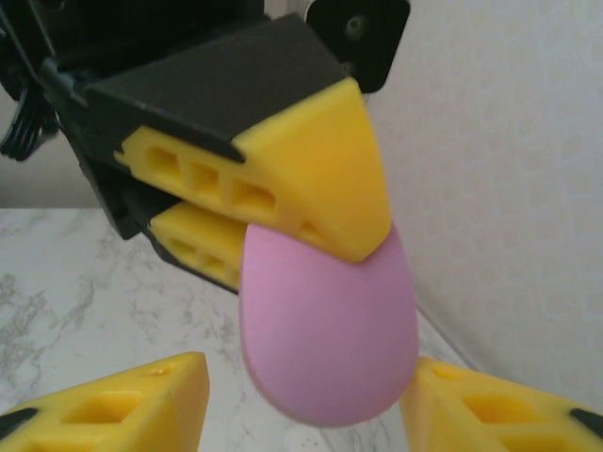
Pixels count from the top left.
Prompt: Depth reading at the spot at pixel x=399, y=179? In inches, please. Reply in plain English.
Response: The distance between the camera and the spot at pixel x=399, y=179 comes out to 28.7 inches.

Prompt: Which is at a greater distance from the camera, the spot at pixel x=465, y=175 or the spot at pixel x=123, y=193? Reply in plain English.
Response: Of the pair the spot at pixel x=465, y=175 and the spot at pixel x=123, y=193, the one farther out is the spot at pixel x=465, y=175.

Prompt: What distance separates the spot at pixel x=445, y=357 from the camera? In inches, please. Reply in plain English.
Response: From the lens, the spot at pixel x=445, y=357 is about 22.4 inches away.

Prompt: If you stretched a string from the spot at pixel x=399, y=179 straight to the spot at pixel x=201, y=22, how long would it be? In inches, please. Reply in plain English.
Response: A straight line from the spot at pixel x=399, y=179 to the spot at pixel x=201, y=22 would be 25.9 inches long.

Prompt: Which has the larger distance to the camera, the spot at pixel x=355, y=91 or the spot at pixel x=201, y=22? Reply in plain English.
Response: As for the spot at pixel x=355, y=91 and the spot at pixel x=201, y=22, the farther away is the spot at pixel x=201, y=22.

